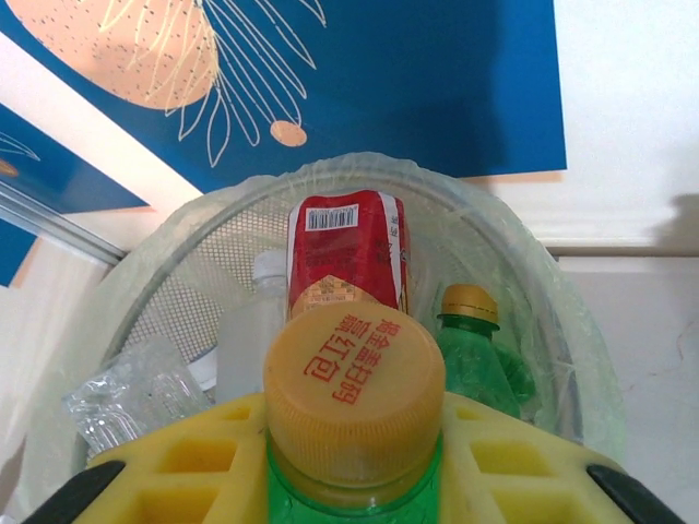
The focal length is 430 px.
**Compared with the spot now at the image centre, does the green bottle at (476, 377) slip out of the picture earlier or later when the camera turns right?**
later

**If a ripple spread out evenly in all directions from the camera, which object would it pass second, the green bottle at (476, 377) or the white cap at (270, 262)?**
the white cap

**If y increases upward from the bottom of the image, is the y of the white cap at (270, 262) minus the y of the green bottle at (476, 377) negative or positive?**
positive

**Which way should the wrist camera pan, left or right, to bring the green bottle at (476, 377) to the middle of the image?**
right

